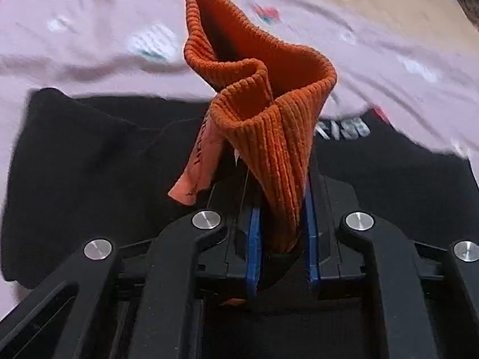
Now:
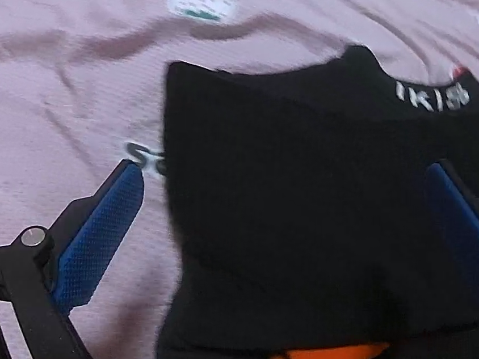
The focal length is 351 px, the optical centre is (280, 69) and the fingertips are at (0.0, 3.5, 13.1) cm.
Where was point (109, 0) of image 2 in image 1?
[85, 37]
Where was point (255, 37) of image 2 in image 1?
[189, 74]
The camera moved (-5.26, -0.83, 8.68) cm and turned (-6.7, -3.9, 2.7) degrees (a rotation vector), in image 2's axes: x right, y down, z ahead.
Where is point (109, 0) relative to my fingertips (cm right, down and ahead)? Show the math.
In image 1: (85, 37)
Lens distortion: too large to triangulate
Depth ≈ 29.2 cm
Right of the camera ≈ -15.9 cm
Down from the camera ≈ -6.4 cm
Offset = (right, down, depth) - fingertips = (-15.9, -6.4, 29.2) - (0.0, 3.5, 13.1) = (-15.9, -9.9, 16.1) cm
Between the fingers? no
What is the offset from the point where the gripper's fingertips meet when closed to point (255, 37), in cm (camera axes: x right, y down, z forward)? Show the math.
In image 1: (189, 74)
Lens distortion: too large to triangulate
Depth ≈ 28.8 cm
Right of the camera = (x - centre x) * depth / focal length = (255 - 280) * 28.8 / 351 = -2.1 cm
Down from the camera = (y - centre y) * depth / focal length = (37 - 69) * 28.8 / 351 = -2.6 cm
Offset = (right, down, depth) - fingertips = (-2.1, -2.6, 28.8) - (0.0, 3.5, 13.1) = (-2.1, -6.1, 15.7) cm
Between the fingers? no
